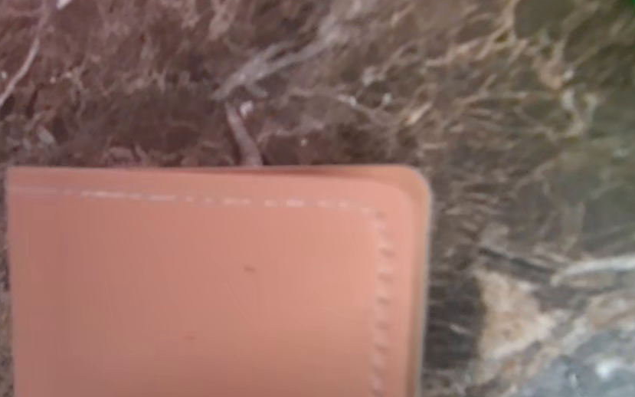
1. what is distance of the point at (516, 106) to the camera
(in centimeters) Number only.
9.4
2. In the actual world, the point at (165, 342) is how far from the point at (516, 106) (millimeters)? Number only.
67
